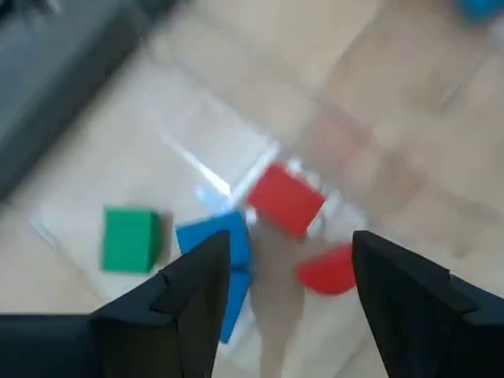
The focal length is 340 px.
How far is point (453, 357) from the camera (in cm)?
5.9
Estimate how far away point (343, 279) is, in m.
0.18
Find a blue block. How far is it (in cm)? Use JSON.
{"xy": [194, 232], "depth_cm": 19.1}
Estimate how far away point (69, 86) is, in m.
0.21
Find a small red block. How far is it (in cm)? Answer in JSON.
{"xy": [324, 273], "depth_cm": 18.0}
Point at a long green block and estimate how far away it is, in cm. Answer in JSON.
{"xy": [133, 225], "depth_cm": 19.4}
